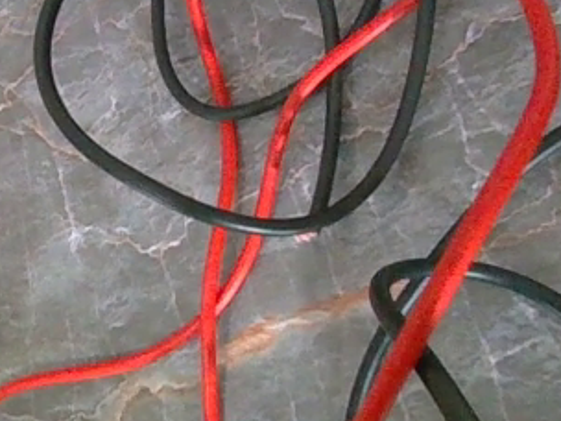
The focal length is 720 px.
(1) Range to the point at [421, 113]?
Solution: about 14 centimetres
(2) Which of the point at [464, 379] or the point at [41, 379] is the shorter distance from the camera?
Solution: the point at [464, 379]
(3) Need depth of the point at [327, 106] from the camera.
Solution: about 15 centimetres
